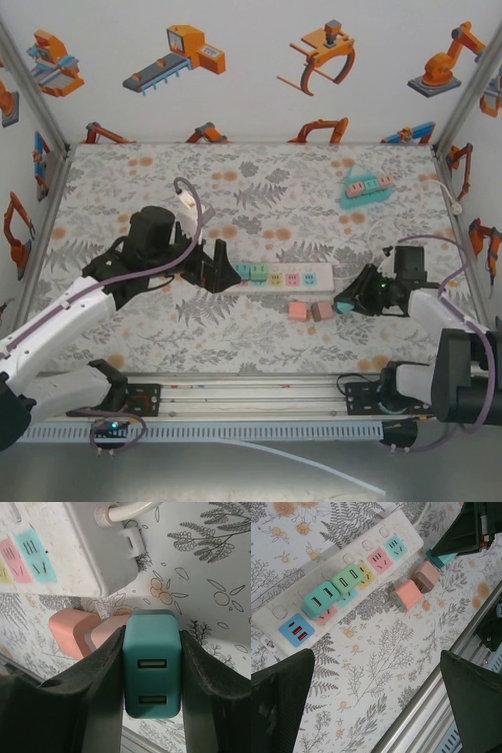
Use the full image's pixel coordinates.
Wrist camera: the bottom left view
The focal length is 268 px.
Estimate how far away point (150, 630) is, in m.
0.124
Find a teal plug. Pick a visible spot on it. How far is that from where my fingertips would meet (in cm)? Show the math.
Where the fingertips would meet: at (153, 634), depth ≈ 14.9 cm
Teal plug: at (150, 673), depth ≈ 11.6 cm
Ahead = object depth - fingertip depth = 11.6 - 14.9 = -3.3 cm
Right of the fingertips ≈ -0.1 cm
Down from the fingertips ≈ 1.2 cm
Total distance = √(ahead² + right² + down²) = √((-3.3)² + (-0.1)² + 1.2²) = 3.5 cm
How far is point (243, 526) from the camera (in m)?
0.105
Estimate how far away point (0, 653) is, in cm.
67.1
